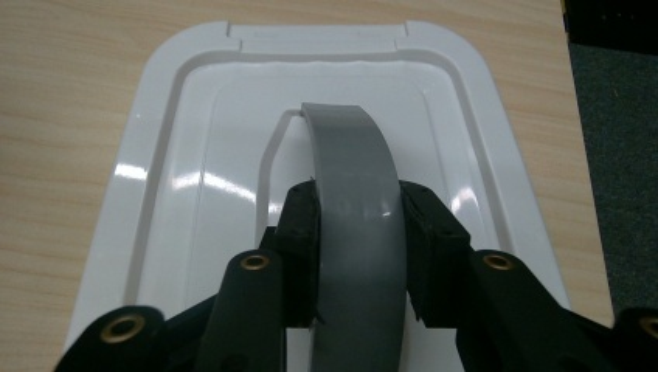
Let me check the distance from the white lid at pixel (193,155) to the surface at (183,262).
approx. 4.7 cm
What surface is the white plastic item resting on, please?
A light wood-grain tabletop.
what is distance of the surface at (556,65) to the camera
approx. 18.3 cm
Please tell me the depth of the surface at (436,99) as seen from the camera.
approx. 16.8 cm
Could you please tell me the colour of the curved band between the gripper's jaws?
The curved band is grey.
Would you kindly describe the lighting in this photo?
The lighting is rather dim, with a few bright reflections on the shiny plastic.
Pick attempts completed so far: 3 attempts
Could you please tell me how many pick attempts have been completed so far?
3 attempts
